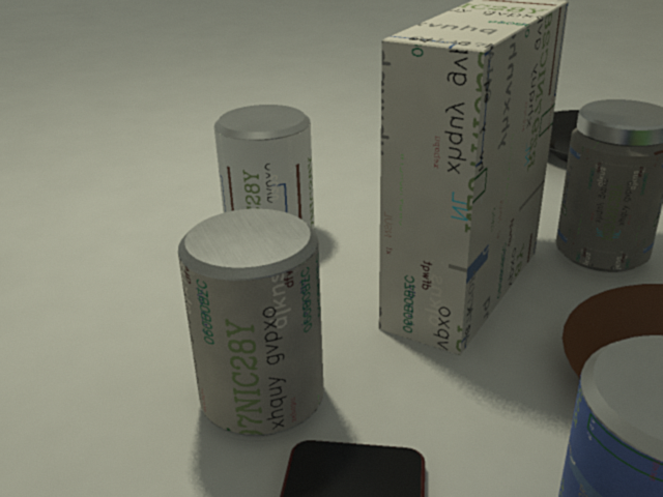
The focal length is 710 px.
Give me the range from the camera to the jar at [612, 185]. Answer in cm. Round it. 51 centimeters
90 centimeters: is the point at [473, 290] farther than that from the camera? No
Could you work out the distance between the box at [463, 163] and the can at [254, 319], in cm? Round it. 15 centimeters
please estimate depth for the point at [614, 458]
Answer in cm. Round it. 25 centimeters
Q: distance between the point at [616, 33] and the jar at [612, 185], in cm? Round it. 87 centimeters
